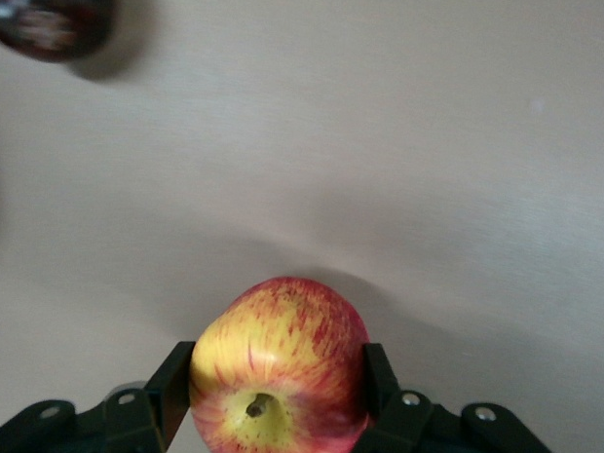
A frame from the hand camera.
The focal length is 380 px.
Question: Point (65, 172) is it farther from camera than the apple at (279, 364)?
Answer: yes

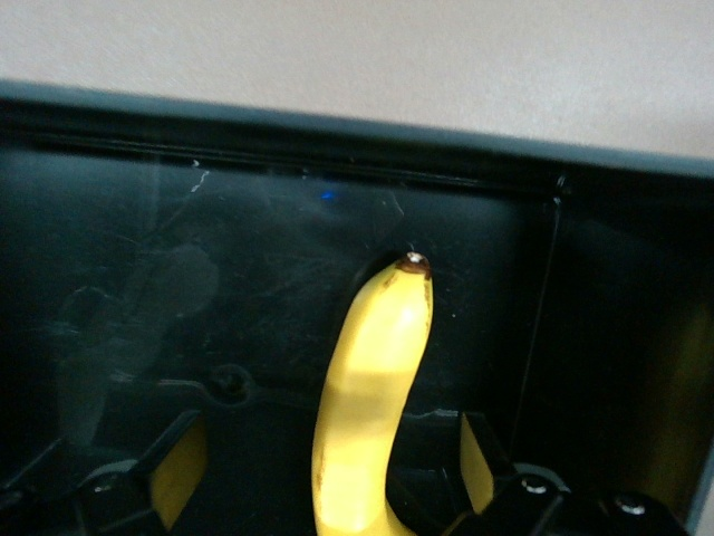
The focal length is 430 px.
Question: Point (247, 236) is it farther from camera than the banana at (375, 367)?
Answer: yes

